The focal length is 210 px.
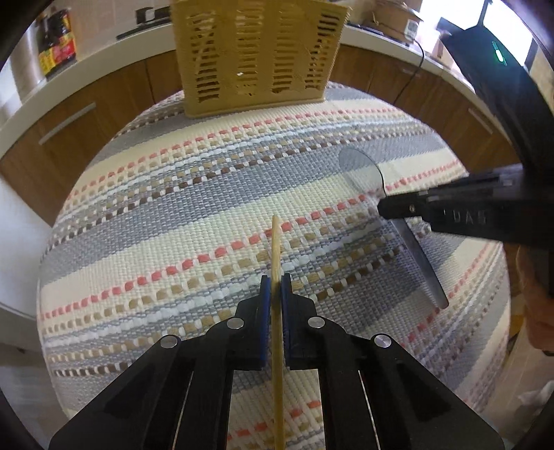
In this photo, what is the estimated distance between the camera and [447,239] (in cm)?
17.4

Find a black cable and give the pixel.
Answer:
(423, 56)

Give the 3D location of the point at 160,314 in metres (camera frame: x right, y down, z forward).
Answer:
(-0.079, 0.058, 0.121)

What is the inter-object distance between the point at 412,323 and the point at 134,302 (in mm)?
214

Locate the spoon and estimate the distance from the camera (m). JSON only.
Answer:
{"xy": [360, 170], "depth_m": 0.197}

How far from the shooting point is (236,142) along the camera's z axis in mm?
196

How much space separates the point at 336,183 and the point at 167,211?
14.8cm

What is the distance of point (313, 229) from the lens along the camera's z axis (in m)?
0.161

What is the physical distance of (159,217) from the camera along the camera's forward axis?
153 mm

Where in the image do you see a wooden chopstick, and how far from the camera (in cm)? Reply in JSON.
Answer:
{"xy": [276, 249], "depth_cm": 14.6}

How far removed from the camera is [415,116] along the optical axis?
2.463ft

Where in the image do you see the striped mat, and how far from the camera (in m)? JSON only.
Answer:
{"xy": [172, 207], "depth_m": 0.158}

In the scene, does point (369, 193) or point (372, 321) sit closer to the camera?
point (372, 321)

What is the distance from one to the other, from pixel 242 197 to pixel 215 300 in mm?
83

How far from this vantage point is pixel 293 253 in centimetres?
15.1

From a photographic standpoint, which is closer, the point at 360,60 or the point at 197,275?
the point at 197,275

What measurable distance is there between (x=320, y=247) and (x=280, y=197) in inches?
2.04

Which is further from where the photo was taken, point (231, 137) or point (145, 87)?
point (145, 87)

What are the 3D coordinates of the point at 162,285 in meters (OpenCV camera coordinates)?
(-0.080, 0.039, 0.130)

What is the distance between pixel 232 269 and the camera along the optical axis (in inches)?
5.57

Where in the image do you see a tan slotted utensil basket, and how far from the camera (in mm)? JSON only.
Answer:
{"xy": [256, 58], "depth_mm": 168}

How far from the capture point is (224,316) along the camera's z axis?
0.127 metres

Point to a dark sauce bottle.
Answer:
[57,41]
